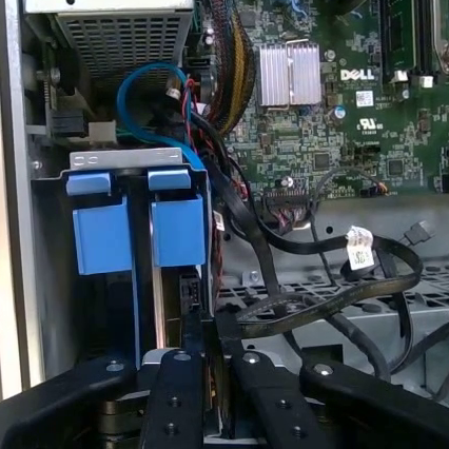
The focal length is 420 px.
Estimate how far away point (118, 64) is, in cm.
21.8
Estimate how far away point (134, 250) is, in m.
0.173
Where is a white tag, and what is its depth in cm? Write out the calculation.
Pixel: (359, 238)
Edge pixels: (358, 227), (361, 267)
Apparent span = sqrt((361 - 358)^2 + (267 - 227)^2) = 40 px
Actual span ≈ 2.0 cm
Depth = focal length * actual span / apparent span = 420 * 2.0 / 40 = 21.0 cm
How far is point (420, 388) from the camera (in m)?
0.235
